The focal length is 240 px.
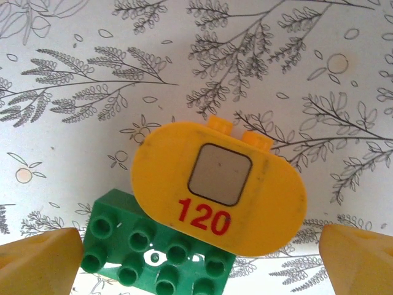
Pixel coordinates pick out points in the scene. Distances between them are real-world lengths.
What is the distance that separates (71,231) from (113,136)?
0.151 feet

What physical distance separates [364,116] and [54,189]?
0.502ft

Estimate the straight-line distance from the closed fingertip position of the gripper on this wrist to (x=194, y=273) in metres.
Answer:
0.02

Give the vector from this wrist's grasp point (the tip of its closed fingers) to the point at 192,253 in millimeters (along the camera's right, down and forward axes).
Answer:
(-4, 8, 6)

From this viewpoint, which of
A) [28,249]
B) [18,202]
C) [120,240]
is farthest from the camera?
[18,202]

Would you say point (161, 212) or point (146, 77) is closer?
point (161, 212)

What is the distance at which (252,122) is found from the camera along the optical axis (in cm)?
11.1

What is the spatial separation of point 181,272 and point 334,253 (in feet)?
0.20

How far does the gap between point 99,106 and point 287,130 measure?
0.294 feet

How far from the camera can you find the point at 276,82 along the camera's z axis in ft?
0.36

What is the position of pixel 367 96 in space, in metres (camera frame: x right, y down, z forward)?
(0.077, -0.023, 0.107)

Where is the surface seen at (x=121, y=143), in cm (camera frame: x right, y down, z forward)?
(-3.7, -0.2, 11.6)

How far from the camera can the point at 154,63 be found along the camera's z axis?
11.1cm

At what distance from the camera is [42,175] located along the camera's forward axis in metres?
0.12

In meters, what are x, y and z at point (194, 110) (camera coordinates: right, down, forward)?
(-0.002, -0.017, 0.112)

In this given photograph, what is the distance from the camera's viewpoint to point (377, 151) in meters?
0.11

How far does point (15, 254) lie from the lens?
71 millimetres

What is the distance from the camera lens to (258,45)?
108 millimetres

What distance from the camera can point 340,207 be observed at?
4.42 inches

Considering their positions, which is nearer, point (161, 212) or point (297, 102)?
point (161, 212)

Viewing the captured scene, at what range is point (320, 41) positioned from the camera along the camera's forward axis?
0.348ft

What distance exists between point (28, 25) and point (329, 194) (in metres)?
0.16

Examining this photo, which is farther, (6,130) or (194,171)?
(6,130)

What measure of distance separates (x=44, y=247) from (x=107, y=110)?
0.06 metres

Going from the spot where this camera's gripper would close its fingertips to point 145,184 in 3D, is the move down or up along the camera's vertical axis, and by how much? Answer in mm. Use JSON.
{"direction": "up", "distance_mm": 23}

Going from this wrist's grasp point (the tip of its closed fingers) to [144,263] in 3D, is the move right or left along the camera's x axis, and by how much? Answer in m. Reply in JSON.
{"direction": "left", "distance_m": 0.025}

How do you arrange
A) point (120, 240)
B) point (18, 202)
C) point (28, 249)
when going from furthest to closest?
point (18, 202) → point (120, 240) → point (28, 249)
